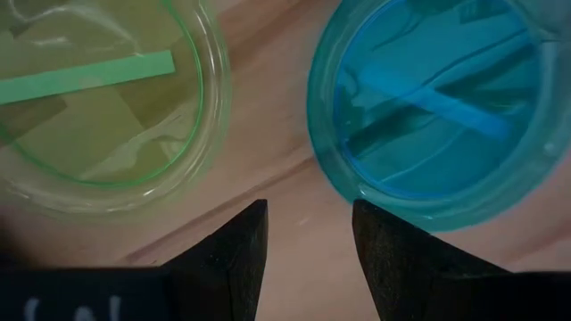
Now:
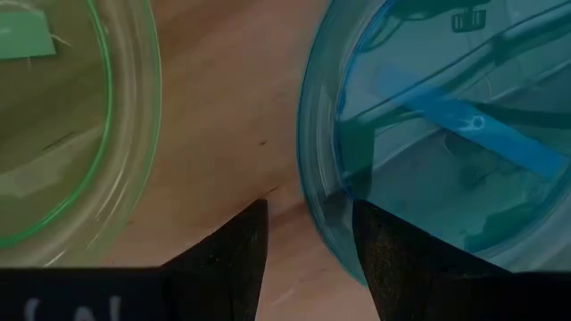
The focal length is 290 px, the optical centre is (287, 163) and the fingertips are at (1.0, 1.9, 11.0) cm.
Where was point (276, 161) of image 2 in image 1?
[296, 129]
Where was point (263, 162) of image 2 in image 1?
[288, 130]
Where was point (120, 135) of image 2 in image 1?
[207, 116]
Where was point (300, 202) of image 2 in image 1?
[312, 156]
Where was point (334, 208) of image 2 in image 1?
[334, 160]
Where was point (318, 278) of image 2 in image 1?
[326, 208]
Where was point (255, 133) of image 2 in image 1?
[284, 111]
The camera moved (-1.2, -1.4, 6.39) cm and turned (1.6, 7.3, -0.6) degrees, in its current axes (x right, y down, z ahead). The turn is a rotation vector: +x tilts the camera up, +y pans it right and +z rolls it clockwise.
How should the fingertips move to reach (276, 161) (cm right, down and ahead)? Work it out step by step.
Match in image 1: (296, 129)
Lens distortion: small
With the camera's turn undone = (296, 129) rotated by (-1.6, -7.3, 0.6) degrees = (259, 137)
Parallax in y = 137 - 161 = -24 px
Pixels from centre = 137 - 163 = -26 px
Depth = (focal length * move down - pixels from centre * move ahead) / parallax = (290 * (-1.4) - (-26) * 6.39) / (-24) = (-406 - (-166.14)) / (-24) = -239.86 / (-24) = 10.0 cm
Right of the camera = (x - centre x) * depth / focal length = (276 - 287) * 10.0 / 290 = -0.4 cm
Down from the camera = (y - centre y) * depth / focal length = (161 - 163) * 10.0 / 290 = -0.1 cm
From the fingertips = (right, down, depth) - fingertips = (-0.4, -0.1, 10.0) - (1.0, 1.9, 11.0) = (-1.4, -2.0, -1.0) cm
Between the fingers? no
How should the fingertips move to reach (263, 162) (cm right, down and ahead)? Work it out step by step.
Match in image 1: (288, 130)
Lens distortion: small
With the camera's turn undone = (288, 130) rotated by (-1.6, -7.3, 0.6) degrees = (251, 138)
Parallax in y = 138 - 162 = -24 px
Pixels from centre = 138 - 163 = -25 px
Depth = (focal length * move down - pixels from centre * move ahead) / parallax = (290 * (-1.4) - (-25) * 6.39) / (-24) = (-406 - (-159.75)) / (-24) = -246.25 / (-24) = 10.3 cm
Right of the camera = (x - centre x) * depth / focal length = (263 - 287) * 10.3 / 290 = -0.9 cm
Down from the camera = (y - centre y) * depth / focal length = (162 - 163) * 10.3 / 290 = 0.0 cm
From the fingertips = (right, down, depth) - fingertips = (-0.9, 0.0, 10.3) - (1.0, 1.9, 11.0) = (-1.9, -1.9, -0.7) cm
Between the fingers? no
